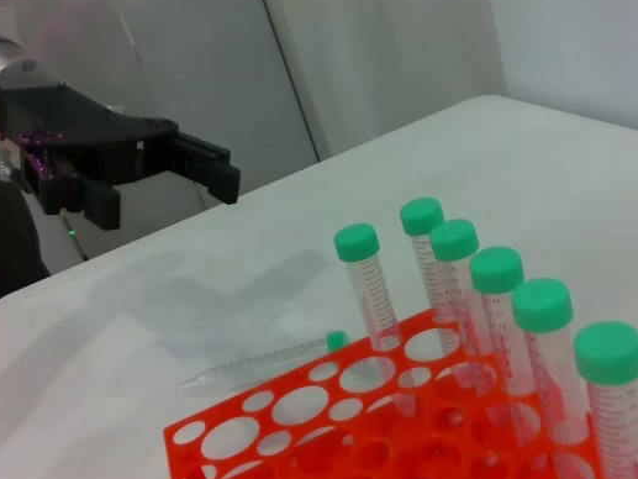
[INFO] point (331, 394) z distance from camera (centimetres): 38
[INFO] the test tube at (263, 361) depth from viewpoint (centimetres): 52
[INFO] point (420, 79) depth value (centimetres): 143
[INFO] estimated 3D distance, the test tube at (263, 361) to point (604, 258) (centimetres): 25
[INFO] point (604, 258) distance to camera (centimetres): 51
